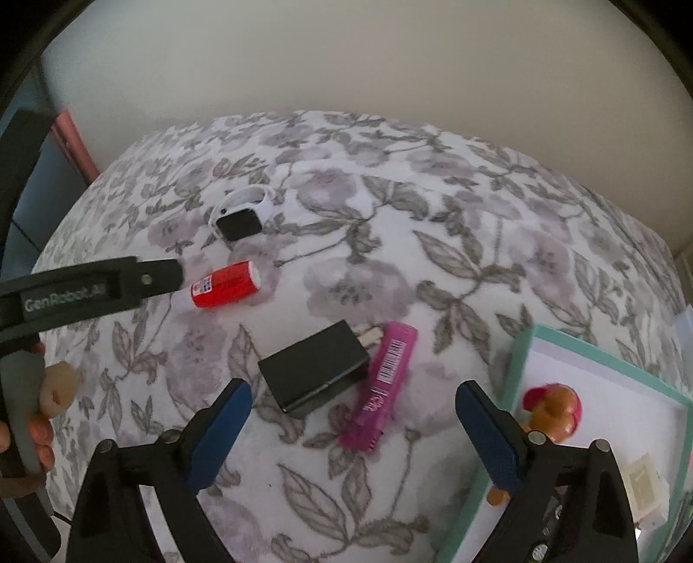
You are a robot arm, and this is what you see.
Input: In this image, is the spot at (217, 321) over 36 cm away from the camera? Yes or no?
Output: No.
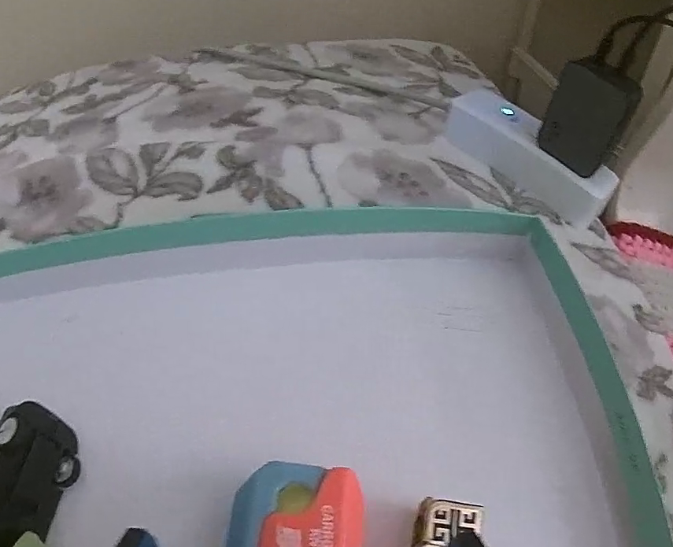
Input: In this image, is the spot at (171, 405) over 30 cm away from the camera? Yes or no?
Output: No.
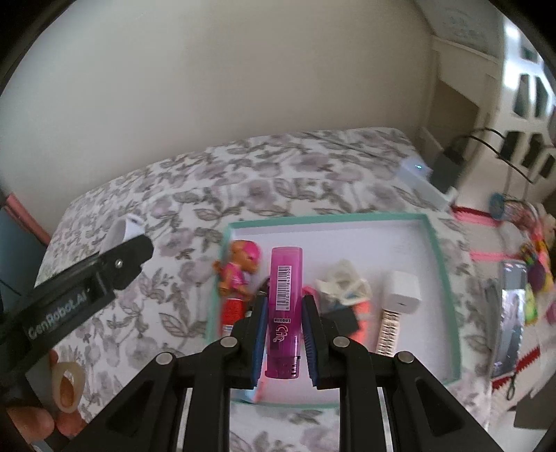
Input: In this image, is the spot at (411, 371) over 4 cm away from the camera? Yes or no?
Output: Yes.
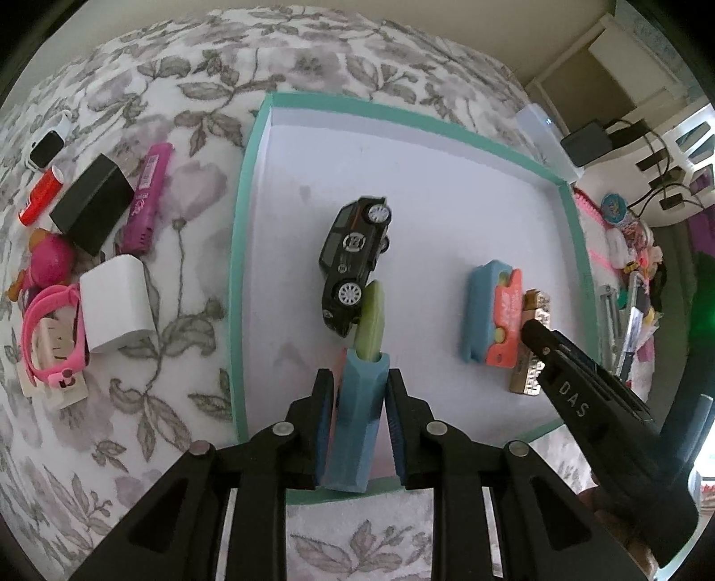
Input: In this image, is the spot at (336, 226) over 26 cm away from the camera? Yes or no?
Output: No.
